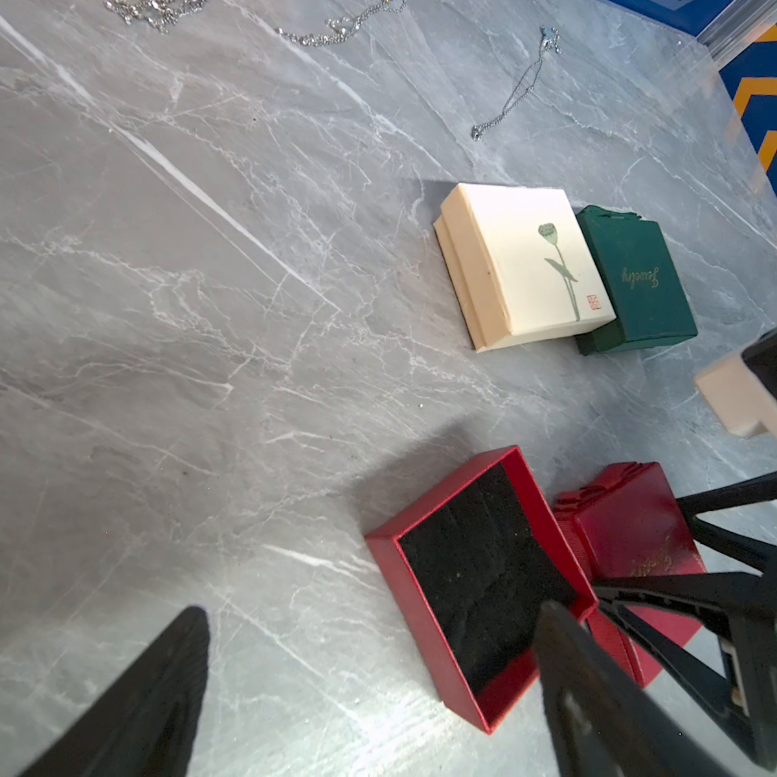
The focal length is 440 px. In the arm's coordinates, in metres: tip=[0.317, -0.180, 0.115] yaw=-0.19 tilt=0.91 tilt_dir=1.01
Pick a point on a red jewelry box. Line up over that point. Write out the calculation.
Red jewelry box: pixel (624, 527)
Going straight down, the gripper lands at: (273, 592)
Gap right in the picture ≈ 0.189 m
Gap up in the picture ≈ 0.026 m
Picture right, in the arm's axes = (cos(yaw), sin(yaw)) = (cos(-0.19), sin(-0.19)) = (0.982, -0.189)
Picture up, in the arm's axes = (-sin(yaw), cos(yaw)) = (0.189, 0.982)
Move = gap right * picture right + gap up * picture up = 0.189 * (0.982, -0.189) + 0.026 * (0.189, 0.982) = (0.191, -0.010) m
Goal = tip + move = (0.317, -0.180) + (0.191, -0.010) = (0.508, -0.190) m
Distance to move = sqrt(0.191^2 + (-0.010)^2) = 0.191 m
Already lined up (within 0.02 m)? 0.191 >= 0.02, so no
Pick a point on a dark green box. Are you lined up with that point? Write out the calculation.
Dark green box: pixel (629, 249)
Going straight down, the gripper lands at: (273, 592)
Gap right in the picture ≈ 0.218 m
Gap up in the picture ≈ 0.196 m
Picture right, in the arm's axes = (cos(yaw), sin(yaw)) = (cos(-0.19), sin(-0.19)) = (0.982, -0.189)
Picture up, in the arm's axes = (-sin(yaw), cos(yaw)) = (0.189, 0.982)
Move = gap right * picture right + gap up * picture up = 0.218 * (0.982, -0.189) + 0.196 * (0.189, 0.982) = (0.251, 0.151) m
Goal = tip + move = (0.317, -0.180) + (0.251, 0.151) = (0.568, -0.029) m
Distance to move = sqrt(0.251^2 + 0.151^2) = 0.293 m
Lined up (within 0.02 m)? 0.293 >= 0.02, so no
